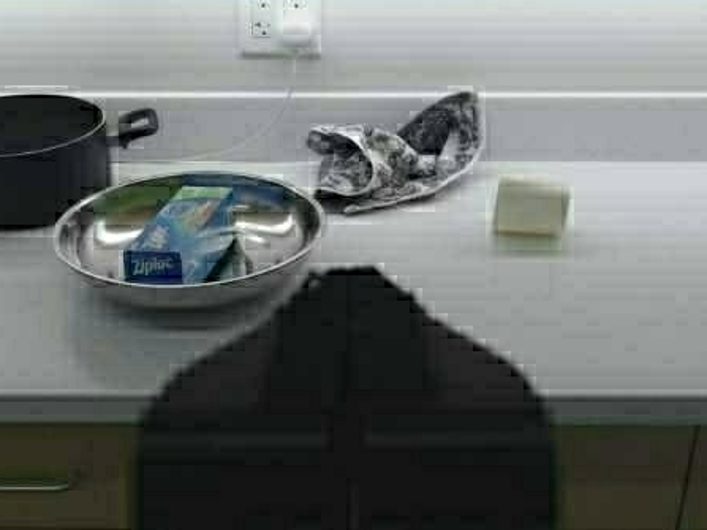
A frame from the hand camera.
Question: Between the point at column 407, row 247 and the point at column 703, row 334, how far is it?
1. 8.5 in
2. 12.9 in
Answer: 2

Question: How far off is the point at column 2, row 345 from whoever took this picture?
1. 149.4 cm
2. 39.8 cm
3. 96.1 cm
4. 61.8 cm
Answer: 3

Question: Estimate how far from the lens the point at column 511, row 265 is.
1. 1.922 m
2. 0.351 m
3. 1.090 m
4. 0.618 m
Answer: 3

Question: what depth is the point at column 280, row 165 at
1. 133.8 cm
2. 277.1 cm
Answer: 1

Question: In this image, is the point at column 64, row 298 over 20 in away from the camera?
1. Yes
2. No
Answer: 1

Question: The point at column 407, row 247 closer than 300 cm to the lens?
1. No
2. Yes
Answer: 2

